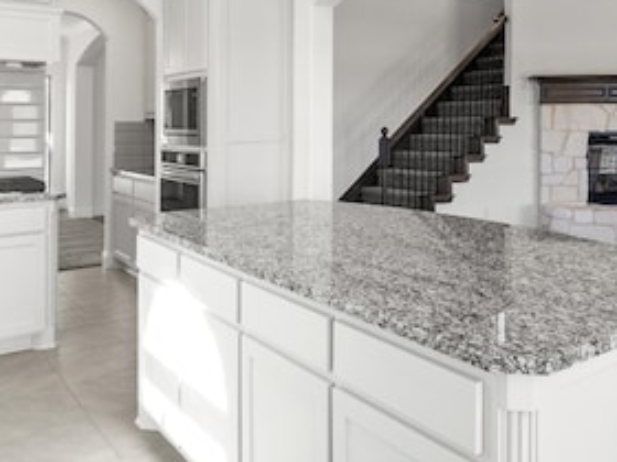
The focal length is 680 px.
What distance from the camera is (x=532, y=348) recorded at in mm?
1243

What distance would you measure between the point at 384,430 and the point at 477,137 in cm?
584

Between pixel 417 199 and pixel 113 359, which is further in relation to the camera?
pixel 417 199

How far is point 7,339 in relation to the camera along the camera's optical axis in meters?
3.98

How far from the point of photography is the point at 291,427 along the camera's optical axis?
1.86 m

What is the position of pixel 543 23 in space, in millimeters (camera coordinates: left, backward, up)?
(-2491, -6949, 2213)

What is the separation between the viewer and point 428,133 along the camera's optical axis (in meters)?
7.50

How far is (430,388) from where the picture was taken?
1375 mm

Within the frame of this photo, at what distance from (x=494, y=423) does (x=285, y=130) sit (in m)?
3.88

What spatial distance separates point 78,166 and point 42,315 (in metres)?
6.02

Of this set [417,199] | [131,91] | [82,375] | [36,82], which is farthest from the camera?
[131,91]

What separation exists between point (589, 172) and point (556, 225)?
74cm

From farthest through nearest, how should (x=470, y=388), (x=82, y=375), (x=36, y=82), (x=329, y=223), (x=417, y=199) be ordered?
(x=417, y=199) > (x=36, y=82) > (x=82, y=375) > (x=329, y=223) > (x=470, y=388)

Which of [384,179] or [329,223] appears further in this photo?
[384,179]

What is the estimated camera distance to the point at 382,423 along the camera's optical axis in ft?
4.97

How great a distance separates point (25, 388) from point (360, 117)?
473 centimetres

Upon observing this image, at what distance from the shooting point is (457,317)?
143 cm

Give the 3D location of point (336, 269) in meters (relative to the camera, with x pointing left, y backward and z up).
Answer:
(-0.08, -1.88, -0.10)

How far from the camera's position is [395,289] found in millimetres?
1669

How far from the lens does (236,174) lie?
188 inches

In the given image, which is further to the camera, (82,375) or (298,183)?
(298,183)

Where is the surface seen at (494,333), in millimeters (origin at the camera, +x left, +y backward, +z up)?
(-364, -1330, -196)

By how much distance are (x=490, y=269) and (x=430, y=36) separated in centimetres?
635
